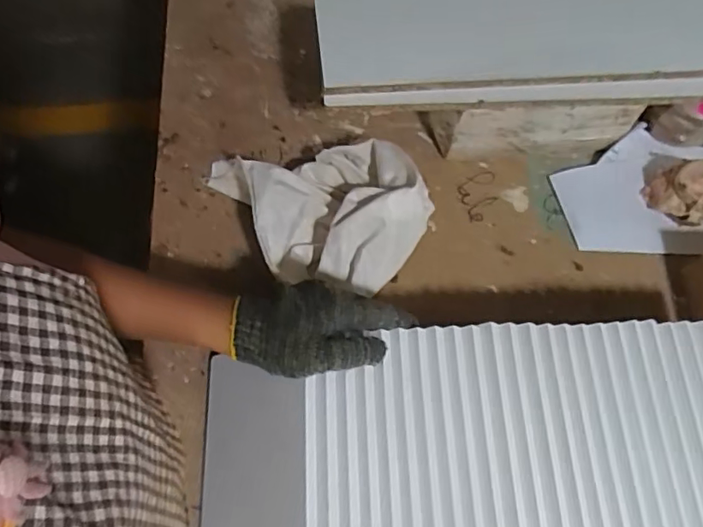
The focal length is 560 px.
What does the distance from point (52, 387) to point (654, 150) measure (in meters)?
0.726

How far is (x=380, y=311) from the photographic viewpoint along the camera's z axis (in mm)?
494

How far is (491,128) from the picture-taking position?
646 mm

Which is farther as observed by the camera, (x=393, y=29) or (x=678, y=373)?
(x=393, y=29)

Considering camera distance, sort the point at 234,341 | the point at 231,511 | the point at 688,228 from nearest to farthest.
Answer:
the point at 234,341 < the point at 231,511 < the point at 688,228

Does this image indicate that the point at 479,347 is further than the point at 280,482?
No

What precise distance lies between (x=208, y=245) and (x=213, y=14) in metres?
0.348

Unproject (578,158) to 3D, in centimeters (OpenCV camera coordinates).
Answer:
(28.7, -13.3, 71.7)

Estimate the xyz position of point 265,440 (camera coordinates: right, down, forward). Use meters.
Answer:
(-0.090, 0.185, 0.585)

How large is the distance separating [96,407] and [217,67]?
552mm

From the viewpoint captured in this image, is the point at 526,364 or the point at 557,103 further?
the point at 557,103

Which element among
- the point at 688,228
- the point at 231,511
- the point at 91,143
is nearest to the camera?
the point at 231,511

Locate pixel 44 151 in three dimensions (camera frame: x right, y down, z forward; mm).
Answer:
(-917, -334, 1658)

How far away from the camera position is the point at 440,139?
68.5 centimetres

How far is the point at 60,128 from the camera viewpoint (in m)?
1.656

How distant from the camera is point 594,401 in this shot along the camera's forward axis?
509mm

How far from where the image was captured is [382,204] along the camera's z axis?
57.8 cm

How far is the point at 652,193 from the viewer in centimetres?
68.6

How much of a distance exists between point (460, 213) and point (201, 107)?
0.350 m

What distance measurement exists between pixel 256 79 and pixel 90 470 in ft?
1.869

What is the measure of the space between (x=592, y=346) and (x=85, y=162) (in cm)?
158.3

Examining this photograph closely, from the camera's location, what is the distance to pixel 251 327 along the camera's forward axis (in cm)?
47.4

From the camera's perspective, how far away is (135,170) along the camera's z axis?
1.660 meters
